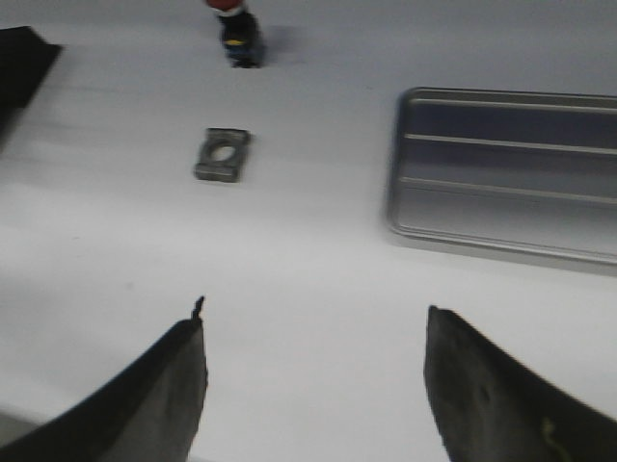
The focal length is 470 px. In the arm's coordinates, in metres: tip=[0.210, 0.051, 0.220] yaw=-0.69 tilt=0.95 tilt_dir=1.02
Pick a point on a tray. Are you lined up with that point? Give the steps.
Tray: at (499, 170)
Going straight down, the gripper lands at: (382, 451)
Error right in the picture ≈ 0.111 m
Error up in the picture ≈ 0.189 m
Picture right, in the arm's axes = (cos(yaw), sin(yaw)) = (cos(-0.69), sin(-0.69)) = (0.771, -0.637)
Picture up, in the arm's axes = (-sin(yaw), cos(yaw)) = (0.637, 0.771)
Move = error right × picture right + error up × picture up = 0.111 × (0.771, -0.637) + 0.189 × (0.637, 0.771) = (0.206, 0.075) m
New position = tip + move = (0.210, 0.051) + (0.206, 0.075) = (0.416, 0.126) m
Distance to move = √(0.206² + 0.075²) = 0.219 m
Lined up (within 0.02 m)? 0.219 ≥ 0.02, so no
